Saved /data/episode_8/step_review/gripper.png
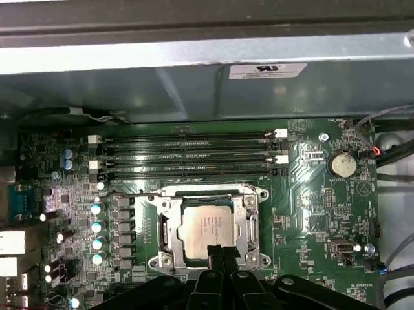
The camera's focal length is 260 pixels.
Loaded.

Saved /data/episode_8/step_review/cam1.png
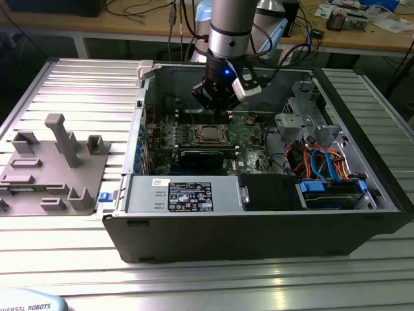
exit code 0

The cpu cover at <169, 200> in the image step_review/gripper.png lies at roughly 0.210 m from the camera.
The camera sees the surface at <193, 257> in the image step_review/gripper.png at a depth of 0.207 m.
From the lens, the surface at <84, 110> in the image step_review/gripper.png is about 0.181 m away.
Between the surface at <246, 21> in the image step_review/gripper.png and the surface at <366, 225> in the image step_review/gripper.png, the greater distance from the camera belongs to the surface at <366, 225> in the image step_review/gripper.png.
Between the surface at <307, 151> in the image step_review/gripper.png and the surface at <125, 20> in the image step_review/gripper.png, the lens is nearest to the surface at <125, 20> in the image step_review/gripper.png.
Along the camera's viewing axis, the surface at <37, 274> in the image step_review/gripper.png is 0.213 m out.
